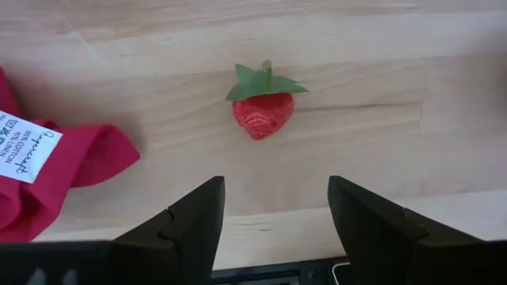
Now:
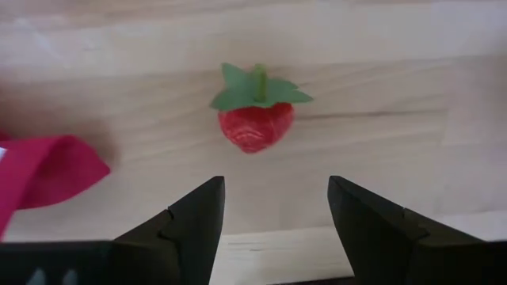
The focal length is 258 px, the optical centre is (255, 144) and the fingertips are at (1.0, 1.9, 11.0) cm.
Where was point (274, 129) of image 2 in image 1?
[279, 115]
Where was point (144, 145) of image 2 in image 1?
[170, 134]
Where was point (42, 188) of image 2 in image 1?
[88, 169]
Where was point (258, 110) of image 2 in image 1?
[266, 97]
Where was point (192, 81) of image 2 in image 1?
[212, 80]
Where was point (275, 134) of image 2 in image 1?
[279, 119]
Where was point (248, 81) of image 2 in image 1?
[257, 77]
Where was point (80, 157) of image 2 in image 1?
[117, 144]
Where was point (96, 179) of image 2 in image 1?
[130, 163]
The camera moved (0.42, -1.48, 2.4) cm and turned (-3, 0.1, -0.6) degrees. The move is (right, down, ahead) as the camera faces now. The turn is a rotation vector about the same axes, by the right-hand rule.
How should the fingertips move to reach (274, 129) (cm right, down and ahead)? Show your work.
In image 1: (279, 115)
Lens distortion: small
Corrected for the turn = (279, 115) rotated by (3, -0.1, 0.6) degrees = (279, 101)
Shift in y = 101 − 129 = -28 px
Pixels from centre = 101 − 144 = -43 px
Depth = (focal length × move down − pixels from centre × move ahead) / shift = (258 × (-1.48) − (-43) × 2.4) / (-28) = (-381.84 − (-103.2)) / (-28) = -278.64 / (-28) = 10.0 cm
Right of the camera = (x − centre x) × depth / focal length = (274 − 255) × 10.0 / 258 = 0.7 cm
Down from the camera = (y − centre y) × depth / focal length = (129 − 144) × 10.0 / 258 = -0.6 cm
Offset = (right, down, depth) − fingertips = (0.7, -0.6, 10.0) − (1.0, 1.9, 11.0) = (-0.3, -2.5, -1.0) cm
If I closed now, would that point be between the fingertips? no
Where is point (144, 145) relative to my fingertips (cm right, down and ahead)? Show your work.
In image 1: (170, 134)
Lens distortion: small
Corrected for the turn = (170, 134) rotated by (3, -0.1, 0.6) degrees = (169, 120)
Shift in x = 169 − 144 = 25 px
Pixels from centre = 169 − 255 = -86 px
Depth = (focal length × move right − pixels from centre × move ahead) / shift = (258 × 0.42 − (-86) × 2.4) / 25 = (108.36 − (-206.4)) / 25 = 314.76 / 25 = 12.6 cm
Right of the camera = (x − centre x) × depth / focal length = (144 − 255) × 12.6 / 258 = -5.4 cm
Down from the camera = (y − centre y) × depth / focal length = (145 − 144) × 12.6 / 258 = 0.0 cm
Offset = (right, down, depth) − fingertips = (-5.4, 0.0, 12.6) − (1.0, 1.9, 11.0) = (-6.4, -1.9, 1.6) cm
If I closed now, would that point be between the fingertips? no
